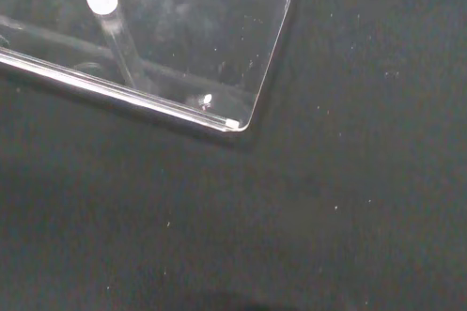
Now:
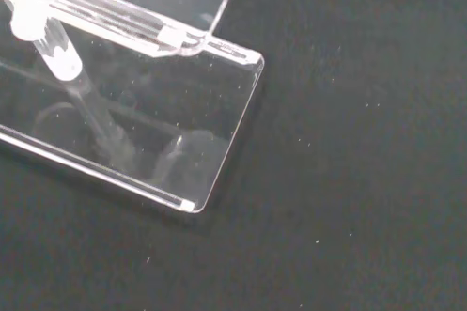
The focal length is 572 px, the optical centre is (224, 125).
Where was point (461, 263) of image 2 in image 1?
out of view
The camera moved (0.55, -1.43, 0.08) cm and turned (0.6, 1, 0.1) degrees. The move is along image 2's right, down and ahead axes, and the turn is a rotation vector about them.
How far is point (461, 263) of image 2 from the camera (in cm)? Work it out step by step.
In image 1: out of view, so can't triangulate
Depth ≈ 29.1 cm
